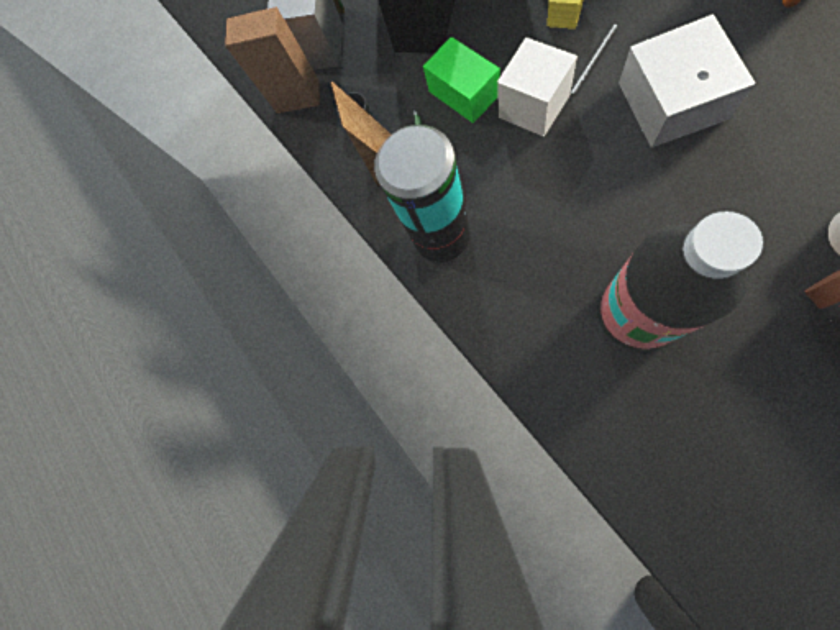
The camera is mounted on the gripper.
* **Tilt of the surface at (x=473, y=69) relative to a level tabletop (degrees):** 0
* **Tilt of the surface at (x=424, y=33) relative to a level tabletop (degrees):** 90
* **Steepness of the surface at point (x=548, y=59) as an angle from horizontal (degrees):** 0
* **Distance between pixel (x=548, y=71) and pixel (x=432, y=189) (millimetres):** 188
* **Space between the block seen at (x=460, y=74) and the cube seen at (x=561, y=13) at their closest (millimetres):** 85
